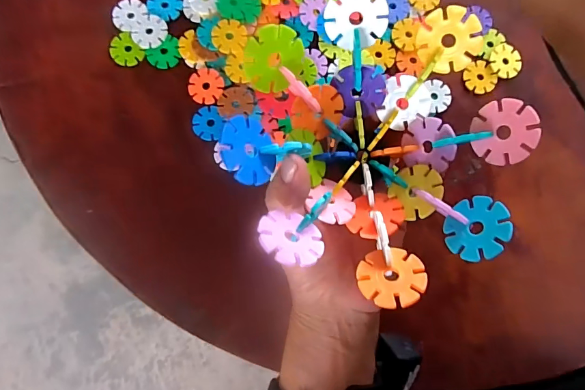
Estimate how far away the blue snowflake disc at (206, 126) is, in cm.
34.6
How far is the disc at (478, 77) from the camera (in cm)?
37.2
